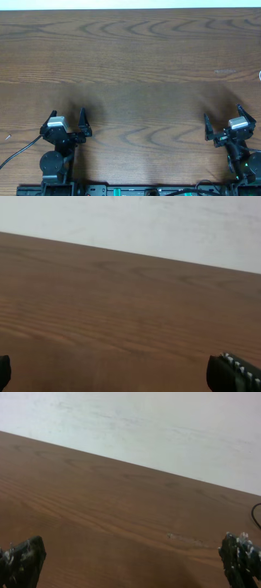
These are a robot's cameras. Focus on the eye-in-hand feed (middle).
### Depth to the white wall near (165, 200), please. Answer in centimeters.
It's about 55.2 cm away.

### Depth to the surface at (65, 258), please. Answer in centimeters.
It's about 52.2 cm away.

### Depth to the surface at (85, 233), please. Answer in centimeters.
It's about 58.7 cm away.

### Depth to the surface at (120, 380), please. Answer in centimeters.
It's about 28.5 cm away.

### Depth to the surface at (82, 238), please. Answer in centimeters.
It's about 59.3 cm away.

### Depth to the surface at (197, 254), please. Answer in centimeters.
It's about 63.2 cm away.

